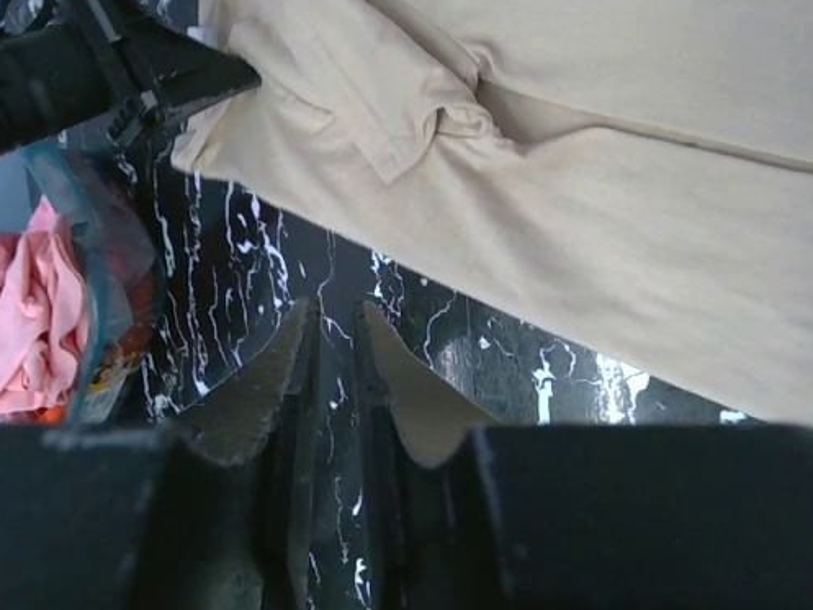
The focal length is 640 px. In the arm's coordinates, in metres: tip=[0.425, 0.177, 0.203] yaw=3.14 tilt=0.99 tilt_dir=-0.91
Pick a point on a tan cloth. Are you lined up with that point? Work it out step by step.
Tan cloth: at (555, 56)
Going straight down, the gripper lands at: (629, 224)
Gap right in the picture: about -0.037 m
Gap up in the picture: about 0.076 m
Picture right, in the arm's axes = (cos(yaw), sin(yaw)) = (cos(3.14), sin(3.14)) = (-1.000, 0.002)
Picture up, in the arm's axes = (-sin(yaw), cos(yaw)) = (-0.002, -1.000)
Move = gap right * picture right + gap up * picture up = -0.037 * (-1.000, 0.002) + 0.076 * (-0.002, -1.000) = (0.037, -0.076) m
New position = tip + move = (0.425, 0.177) + (0.037, -0.076) = (0.462, 0.101) m
Length of the move = sqrt(0.037^2 + (-0.076)^2) = 0.085 m
Lined up (within 0.02 m)? 0.085 >= 0.02, so no
